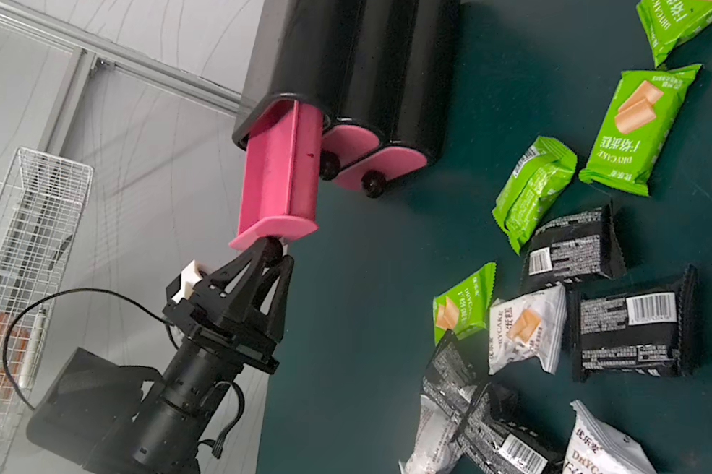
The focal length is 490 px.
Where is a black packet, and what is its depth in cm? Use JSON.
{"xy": [573, 249], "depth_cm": 31.8}
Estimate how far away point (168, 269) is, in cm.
89.3
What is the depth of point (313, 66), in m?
0.455
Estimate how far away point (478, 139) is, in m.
0.464
